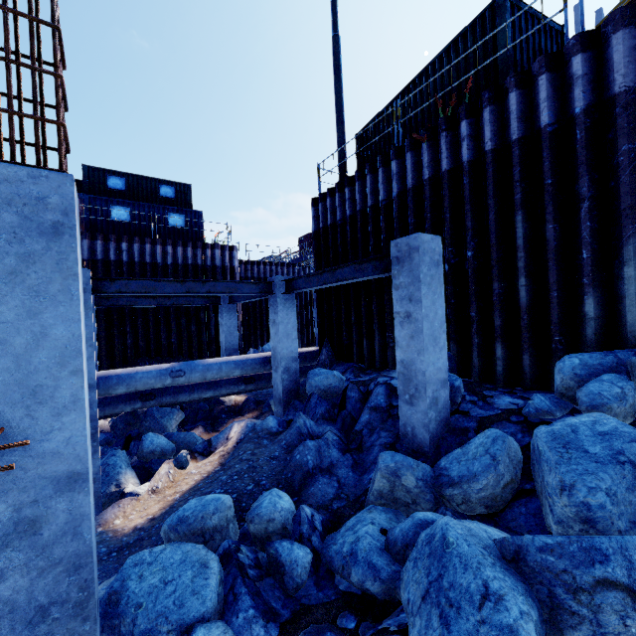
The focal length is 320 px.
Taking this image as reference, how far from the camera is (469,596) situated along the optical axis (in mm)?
2145

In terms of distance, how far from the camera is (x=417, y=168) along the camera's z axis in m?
8.09

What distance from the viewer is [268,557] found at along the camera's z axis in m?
3.77

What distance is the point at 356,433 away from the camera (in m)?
6.62

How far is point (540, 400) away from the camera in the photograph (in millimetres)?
4945

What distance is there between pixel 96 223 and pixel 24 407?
18.3 m

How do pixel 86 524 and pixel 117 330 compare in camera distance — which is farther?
pixel 117 330

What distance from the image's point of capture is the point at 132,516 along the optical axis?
20.3ft

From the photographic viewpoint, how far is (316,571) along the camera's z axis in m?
3.75

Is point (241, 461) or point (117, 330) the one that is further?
point (117, 330)

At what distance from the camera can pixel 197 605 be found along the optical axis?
2.97 meters

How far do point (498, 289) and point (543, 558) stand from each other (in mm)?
5208

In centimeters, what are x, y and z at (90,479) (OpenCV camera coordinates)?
(-201, 143, 281)

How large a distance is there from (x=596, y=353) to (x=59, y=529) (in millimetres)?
6882

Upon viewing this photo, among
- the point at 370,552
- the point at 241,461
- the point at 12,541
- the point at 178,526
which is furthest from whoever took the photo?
the point at 241,461

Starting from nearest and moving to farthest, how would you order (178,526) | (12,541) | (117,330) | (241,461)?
(12,541) < (178,526) < (241,461) < (117,330)

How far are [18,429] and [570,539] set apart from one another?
4.12m

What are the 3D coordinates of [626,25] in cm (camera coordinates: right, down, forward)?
(467, -443, 481)

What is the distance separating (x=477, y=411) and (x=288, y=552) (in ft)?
12.4

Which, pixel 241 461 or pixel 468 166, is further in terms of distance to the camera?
pixel 468 166

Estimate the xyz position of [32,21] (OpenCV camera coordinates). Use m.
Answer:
(-2.30, -2.39, 2.56)

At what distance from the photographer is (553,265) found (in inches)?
224

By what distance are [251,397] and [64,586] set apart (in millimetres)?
9858
